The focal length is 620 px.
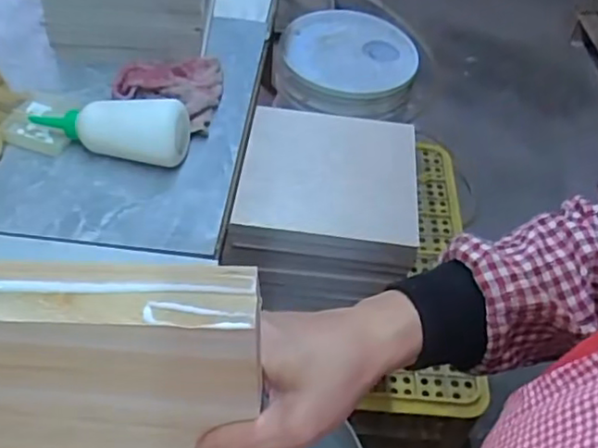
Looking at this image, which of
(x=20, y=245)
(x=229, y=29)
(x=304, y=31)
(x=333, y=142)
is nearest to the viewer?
(x=20, y=245)

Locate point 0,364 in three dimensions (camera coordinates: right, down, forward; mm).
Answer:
(-139, 65, 292)

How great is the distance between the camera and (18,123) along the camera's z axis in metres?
0.646

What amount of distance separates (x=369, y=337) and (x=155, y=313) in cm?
12.6

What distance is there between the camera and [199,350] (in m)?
0.271

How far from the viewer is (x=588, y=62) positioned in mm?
2045

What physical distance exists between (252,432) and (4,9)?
0.714 metres

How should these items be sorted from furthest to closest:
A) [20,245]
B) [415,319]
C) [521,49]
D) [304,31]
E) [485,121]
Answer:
[521,49], [485,121], [304,31], [20,245], [415,319]

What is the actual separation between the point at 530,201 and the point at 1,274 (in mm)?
1799

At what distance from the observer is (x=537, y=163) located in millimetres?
1861

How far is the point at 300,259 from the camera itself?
65.1 centimetres

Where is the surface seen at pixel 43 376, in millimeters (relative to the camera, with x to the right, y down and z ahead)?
(-121, 72, 297)

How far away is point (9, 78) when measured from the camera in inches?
28.17

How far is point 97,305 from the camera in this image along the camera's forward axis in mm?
260

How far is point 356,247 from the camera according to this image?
2.047 ft

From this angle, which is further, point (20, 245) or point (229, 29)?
point (229, 29)

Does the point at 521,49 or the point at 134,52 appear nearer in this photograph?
the point at 134,52

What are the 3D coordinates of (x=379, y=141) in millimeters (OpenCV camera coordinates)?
(93, -96, 717)

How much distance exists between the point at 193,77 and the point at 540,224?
433 millimetres

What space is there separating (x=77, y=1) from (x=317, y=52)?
2.414ft

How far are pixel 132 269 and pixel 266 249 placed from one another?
386 millimetres

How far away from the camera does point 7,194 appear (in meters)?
0.591

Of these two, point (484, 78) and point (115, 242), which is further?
point (484, 78)
